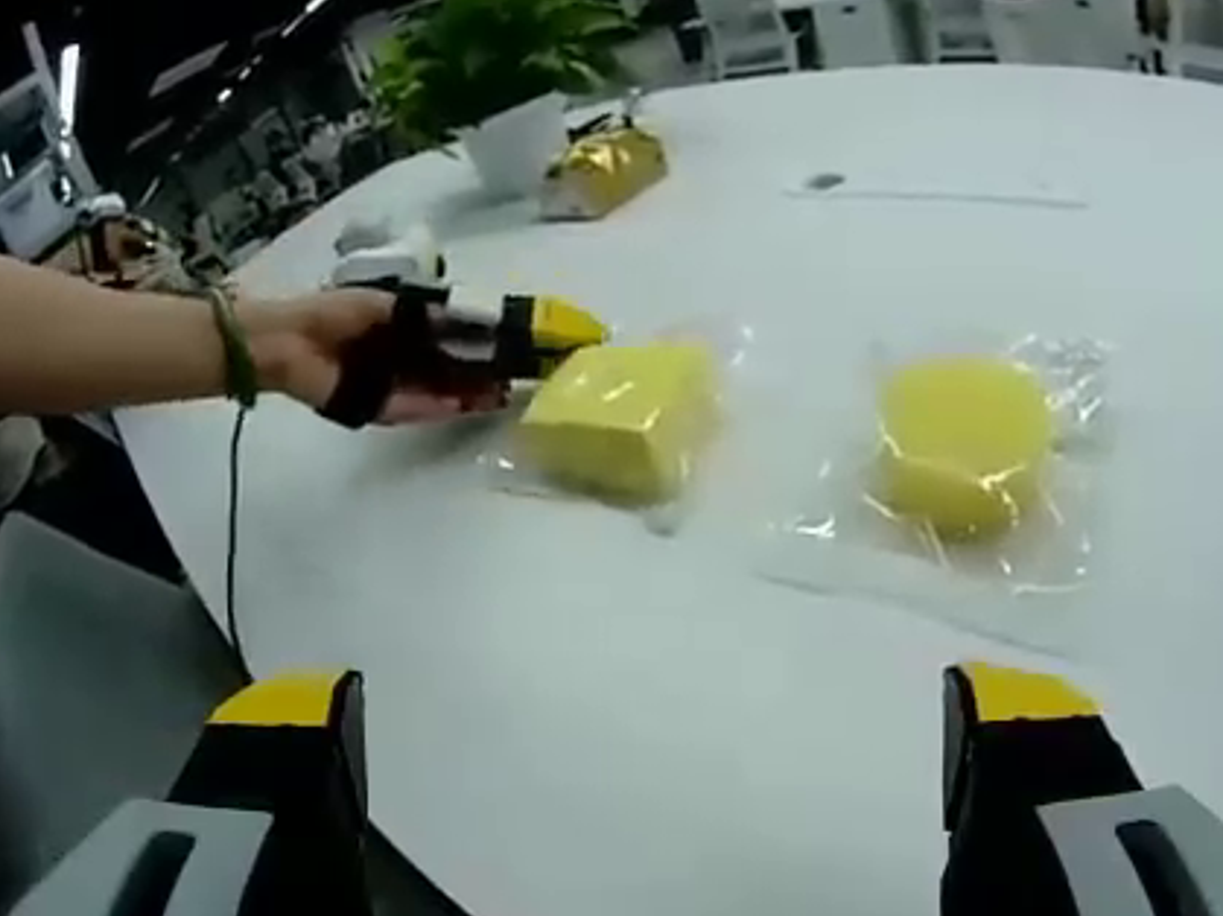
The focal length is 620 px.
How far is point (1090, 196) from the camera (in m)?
0.40
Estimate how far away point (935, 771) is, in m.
0.16
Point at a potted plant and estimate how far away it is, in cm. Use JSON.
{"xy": [483, 65], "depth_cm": 65.4}
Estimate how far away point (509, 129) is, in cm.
73.9
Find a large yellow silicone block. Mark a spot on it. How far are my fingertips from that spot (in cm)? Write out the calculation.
Where the fingertips would meet: at (704, 660), depth ≈ 12.8 cm
Large yellow silicone block: at (620, 424), depth ≈ 29.1 cm
Ahead = object depth − fingertip depth = 29.1 − 12.8 = 16.3 cm
Right of the fingertips ≈ -2.7 cm
Down from the fingertips ≈ -4.8 cm
Distance = √(ahead² + right² + down²) = √(16.3² + (-2.7)² + (-4.8)²) = 17.2 cm
